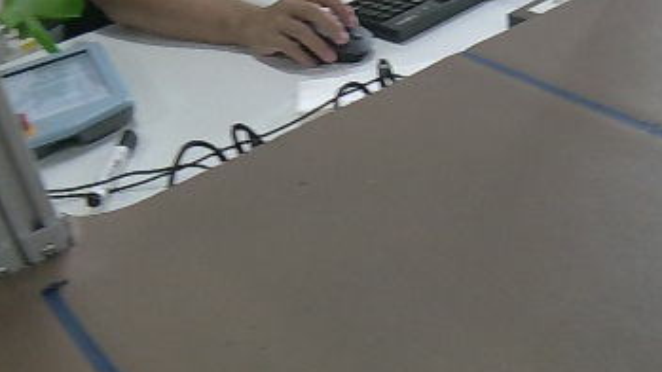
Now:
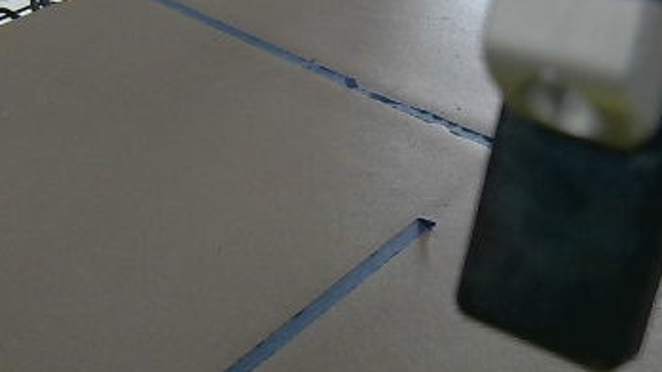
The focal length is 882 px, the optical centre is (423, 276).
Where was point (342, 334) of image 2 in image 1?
out of view
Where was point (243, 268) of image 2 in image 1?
[605, 334]
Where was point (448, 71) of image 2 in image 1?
out of view
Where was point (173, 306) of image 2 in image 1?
[539, 368]
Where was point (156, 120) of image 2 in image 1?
[506, 185]
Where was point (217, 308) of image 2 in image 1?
out of view
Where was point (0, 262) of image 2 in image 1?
[378, 318]
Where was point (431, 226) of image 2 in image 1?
out of view
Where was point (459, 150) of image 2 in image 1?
out of view
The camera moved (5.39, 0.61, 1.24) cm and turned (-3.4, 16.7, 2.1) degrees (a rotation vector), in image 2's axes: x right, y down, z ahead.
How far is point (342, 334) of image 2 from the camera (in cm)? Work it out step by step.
Match in image 1: out of view, so can't triangulate
Estimated depth ≈ 44.1 cm
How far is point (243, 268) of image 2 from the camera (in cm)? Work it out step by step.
Match in image 1: (605, 334)
Lens distortion: small
Without the rotation = (605, 334) rotated by (3.4, -16.7, -2.1) degrees = (346, 279)
Shift in x = 346 - 243 = 103 px
Pixels from centre = 346 - 423 = -77 px
Depth = (focal length · move right - pixels from centre · move ahead) / shift = (882 · 5.39 - (-77) · 1.24) / 103 = (4753.98 - (-95.48)) / 103 = 4849.46 / 103 = 47.1 cm
